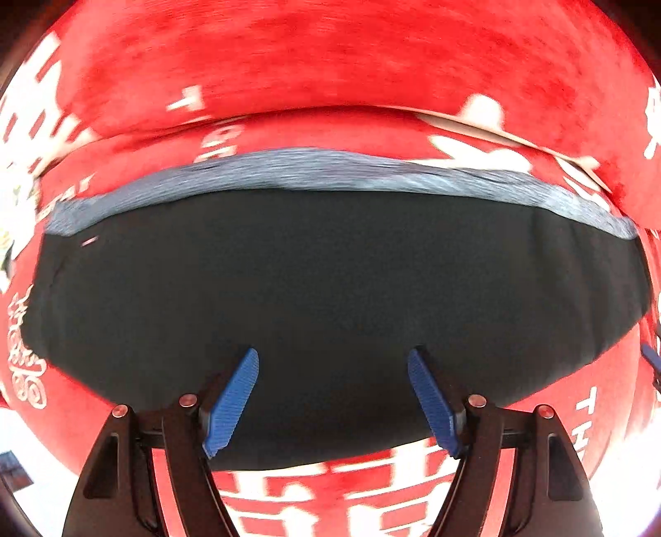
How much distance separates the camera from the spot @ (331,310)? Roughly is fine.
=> Around 6 inches
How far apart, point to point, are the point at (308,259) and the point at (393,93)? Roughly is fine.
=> Around 5 inches
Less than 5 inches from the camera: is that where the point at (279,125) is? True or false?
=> False
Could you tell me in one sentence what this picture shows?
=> A black fabric item with a grey band along its top edge lies on red cloth with pale printed designs and lettering, with two dark gripper fingers with blue pads reaching in from the bottom.
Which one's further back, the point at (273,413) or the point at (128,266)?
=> The point at (128,266)
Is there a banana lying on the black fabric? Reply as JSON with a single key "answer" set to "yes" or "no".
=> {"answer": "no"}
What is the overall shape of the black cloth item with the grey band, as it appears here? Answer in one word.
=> Oval
